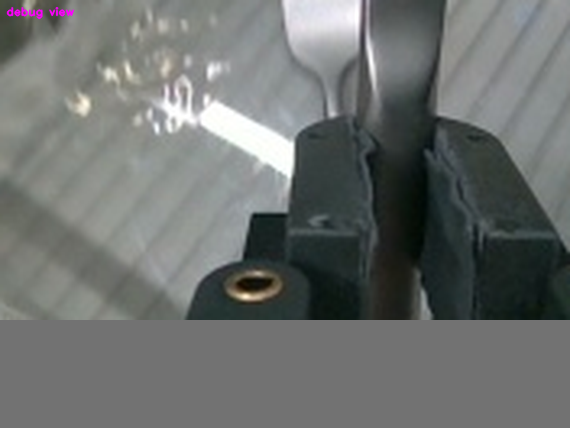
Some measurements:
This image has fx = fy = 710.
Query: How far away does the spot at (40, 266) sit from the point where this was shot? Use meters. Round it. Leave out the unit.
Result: 0.19
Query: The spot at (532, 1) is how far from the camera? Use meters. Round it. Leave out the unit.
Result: 0.20
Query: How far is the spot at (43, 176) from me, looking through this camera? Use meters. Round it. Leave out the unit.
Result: 0.20
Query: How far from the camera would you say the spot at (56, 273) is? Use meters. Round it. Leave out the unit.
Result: 0.19
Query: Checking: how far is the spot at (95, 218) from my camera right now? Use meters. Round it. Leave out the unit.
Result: 0.19
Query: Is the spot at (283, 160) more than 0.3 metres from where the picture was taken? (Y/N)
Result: N
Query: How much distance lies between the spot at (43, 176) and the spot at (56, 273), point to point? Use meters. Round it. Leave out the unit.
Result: 0.03
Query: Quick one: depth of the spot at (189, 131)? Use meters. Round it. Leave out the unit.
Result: 0.20
